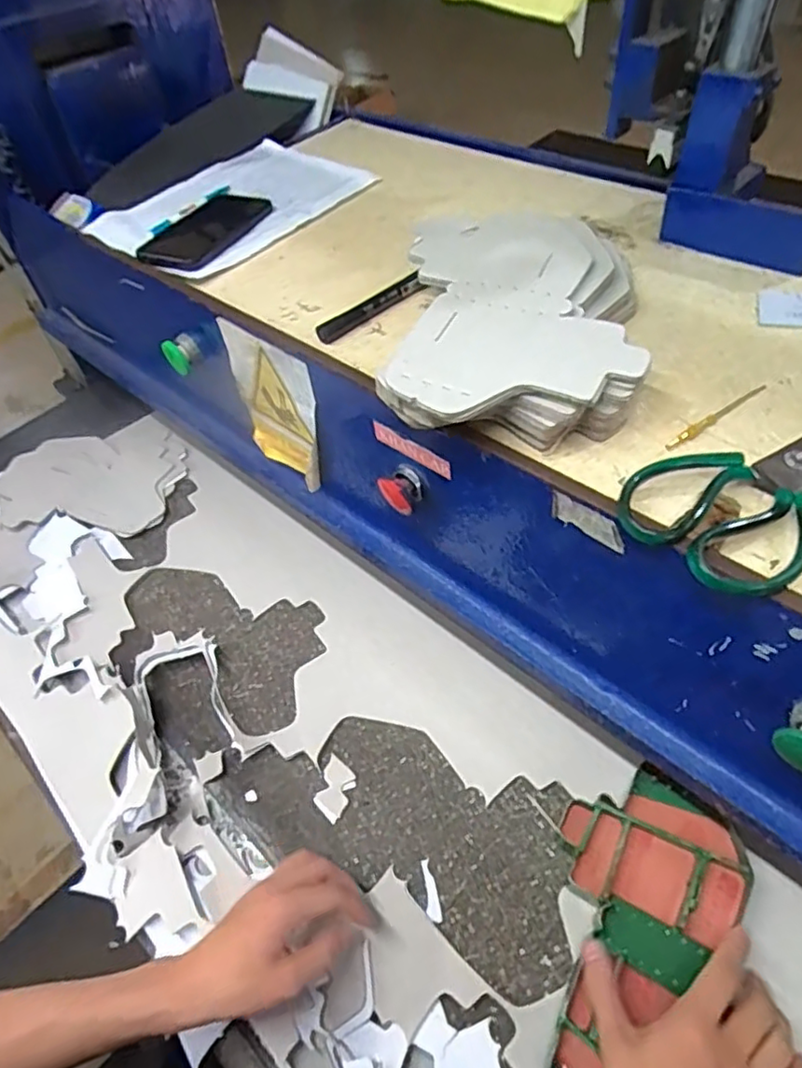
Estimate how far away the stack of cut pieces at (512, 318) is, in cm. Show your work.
Opposite edges: (379, 371), (648, 370)
True size parallel to the image plane ≈ 21.0 cm
Size in pixels = √((648 − 379)² + (371 − 370)²) = 269 px
Focal length ≈ 610 px
Depth = focal length × true size / size in pixels = 610 × 21.0 / 269 = 47.6 cm
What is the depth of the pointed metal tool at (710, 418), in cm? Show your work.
Opposite edges: (667, 450), (761, 384)
True size parallel to the image plane ≈ 8.2 cm
Size in pixels = √((761 − 667)² + (450 − 384)²) = 115 px
Depth = focal length × true size / size in pixels = 610 × 8.2 / 115 = 43.5 cm
